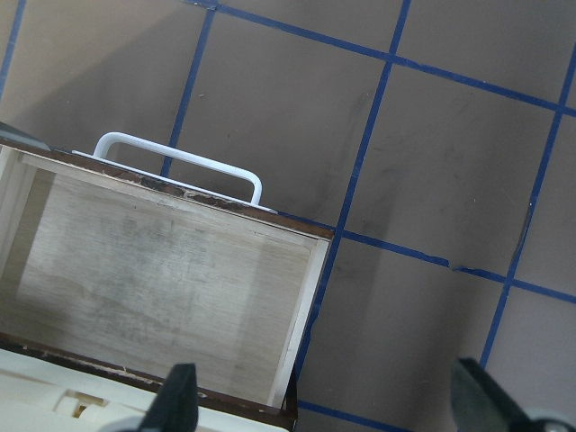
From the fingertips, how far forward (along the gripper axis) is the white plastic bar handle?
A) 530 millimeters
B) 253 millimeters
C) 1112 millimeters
B

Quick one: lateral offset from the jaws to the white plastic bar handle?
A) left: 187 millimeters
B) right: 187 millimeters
A

